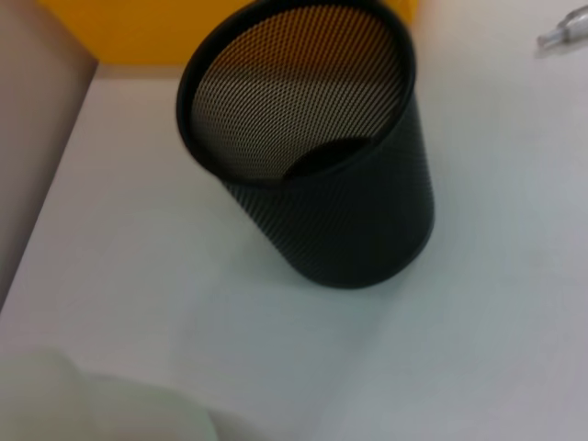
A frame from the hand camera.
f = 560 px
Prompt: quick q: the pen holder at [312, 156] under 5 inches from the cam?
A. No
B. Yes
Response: A

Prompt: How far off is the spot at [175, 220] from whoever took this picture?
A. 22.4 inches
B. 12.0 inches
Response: B

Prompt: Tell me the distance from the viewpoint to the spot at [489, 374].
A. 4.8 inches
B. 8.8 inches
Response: B

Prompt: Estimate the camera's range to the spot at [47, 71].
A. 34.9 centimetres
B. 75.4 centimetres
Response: A

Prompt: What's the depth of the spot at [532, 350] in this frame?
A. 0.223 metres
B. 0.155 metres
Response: A

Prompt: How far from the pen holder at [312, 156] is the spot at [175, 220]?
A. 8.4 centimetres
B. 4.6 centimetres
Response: A

